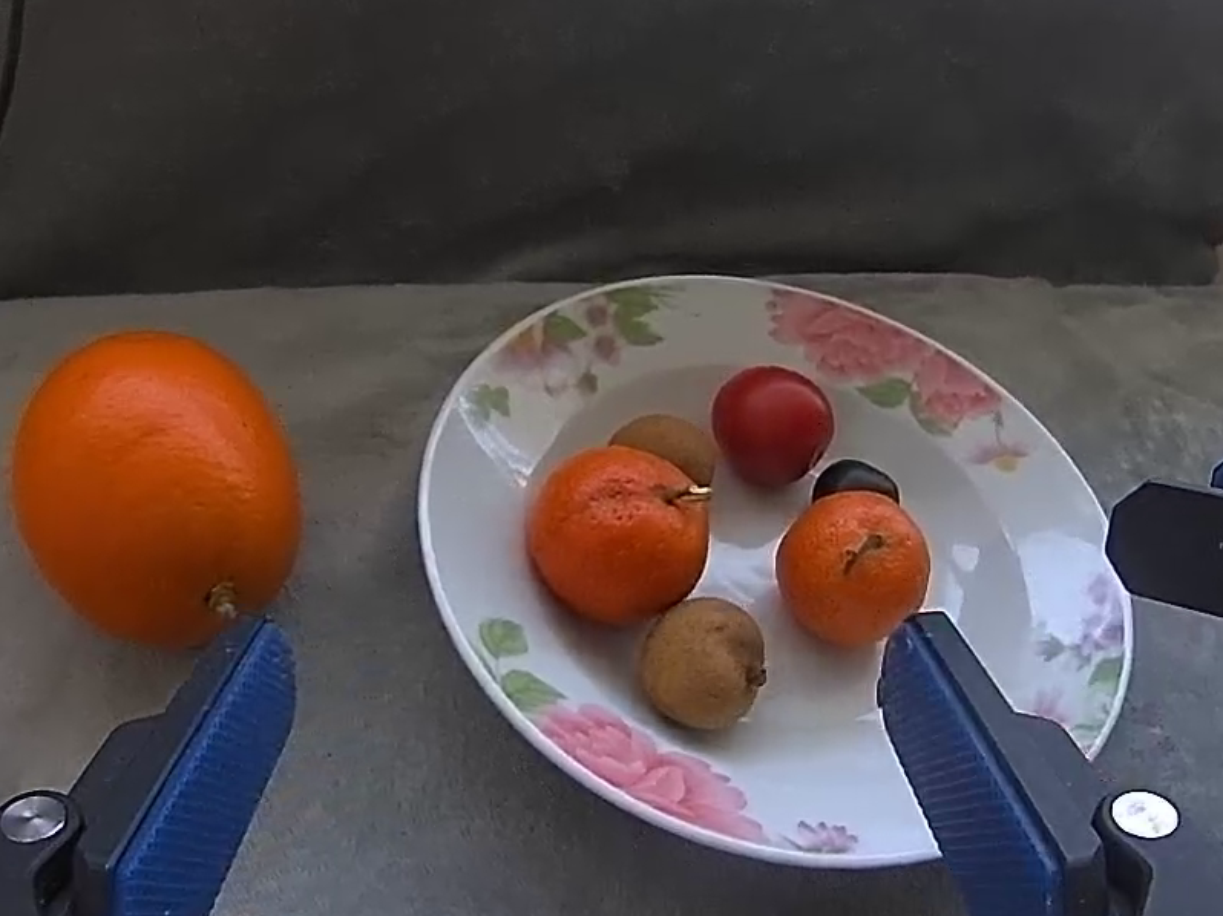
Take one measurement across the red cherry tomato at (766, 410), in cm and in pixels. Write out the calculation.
True span ≈ 3.2 cm
Edge pixels: (746, 370), (800, 478)
Span in the image = √((800 - 746)² + (478 - 370)²) = 121 px
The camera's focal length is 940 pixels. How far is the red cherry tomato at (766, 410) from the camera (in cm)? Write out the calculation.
Distance = focal length · true span / span in the image = 940 · 3.2 / 121 = 24.9 cm
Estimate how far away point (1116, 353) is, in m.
0.346
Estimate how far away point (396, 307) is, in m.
0.291
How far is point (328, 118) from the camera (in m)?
0.281
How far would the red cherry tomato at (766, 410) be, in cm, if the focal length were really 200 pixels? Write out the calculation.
Distance = focal length · true span / span in the image = 200 · 3.2 / 121 = 5.3 cm
